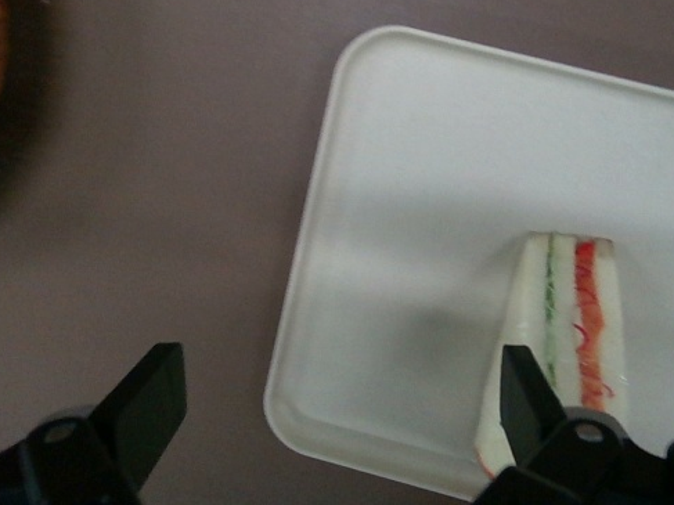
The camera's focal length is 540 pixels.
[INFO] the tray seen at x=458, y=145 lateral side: right
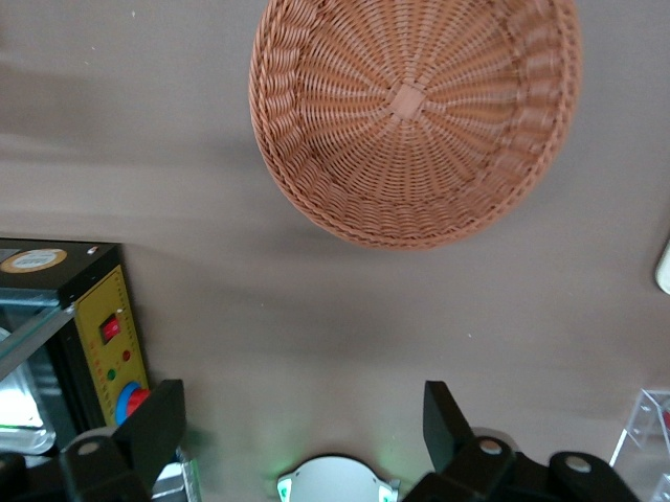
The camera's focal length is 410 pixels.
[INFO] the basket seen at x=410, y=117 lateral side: right
